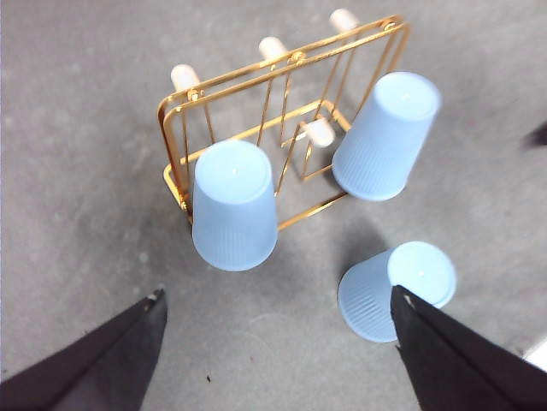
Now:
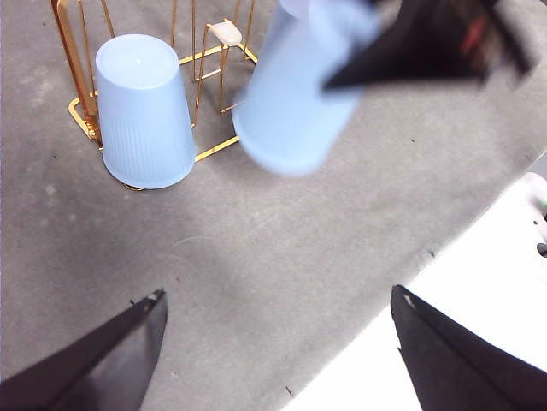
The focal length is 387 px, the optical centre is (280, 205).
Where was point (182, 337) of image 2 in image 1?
out of view
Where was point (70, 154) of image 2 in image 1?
[162, 222]
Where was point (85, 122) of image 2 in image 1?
[177, 191]
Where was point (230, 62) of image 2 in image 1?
hidden
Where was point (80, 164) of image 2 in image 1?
[170, 232]
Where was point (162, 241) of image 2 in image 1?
[239, 317]
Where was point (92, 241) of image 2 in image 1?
[177, 312]
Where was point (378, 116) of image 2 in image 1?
[469, 184]
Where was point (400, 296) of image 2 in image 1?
on the gripper
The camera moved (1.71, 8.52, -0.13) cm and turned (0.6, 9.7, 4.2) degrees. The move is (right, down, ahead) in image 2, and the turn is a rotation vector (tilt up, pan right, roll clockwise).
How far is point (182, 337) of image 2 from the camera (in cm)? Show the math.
In image 1: out of view, so can't triangulate
Estimated depth ~ 34.1 cm
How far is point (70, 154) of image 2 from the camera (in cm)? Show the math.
In image 1: (162, 222)
Lens distortion: small
With the camera's turn undone = (162, 222) rotated by (-0.6, -9.7, -4.2) degrees = (88, 239)
Shift in y = 239 - 154 = 85 px
Pixels from centre = 239 - 205 = 34 px
Depth = (focal length * move down - pixels from centre * move ahead) / shift = (387 * 8.52 - 34 * (-0.13)) / 85 = (3297.24 - (-4.42)) / 85 = 3301.66 / 85 = 38.8 cm
